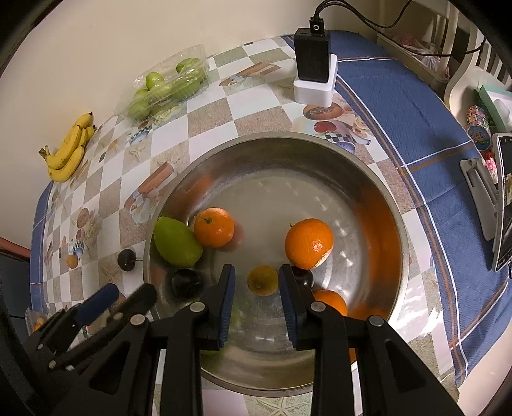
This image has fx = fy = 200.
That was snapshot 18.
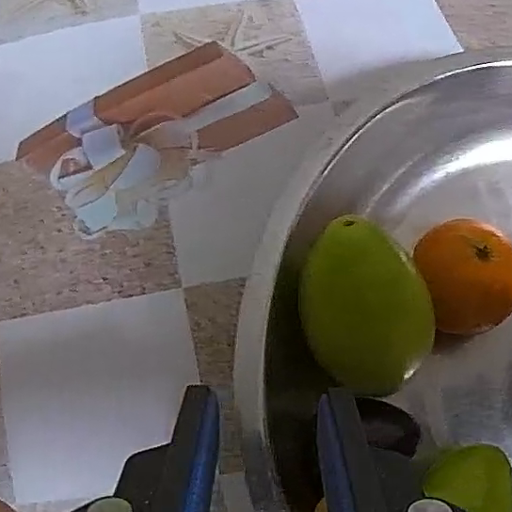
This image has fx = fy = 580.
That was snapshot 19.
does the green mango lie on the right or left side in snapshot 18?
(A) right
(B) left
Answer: B
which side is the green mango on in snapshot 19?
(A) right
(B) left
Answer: A
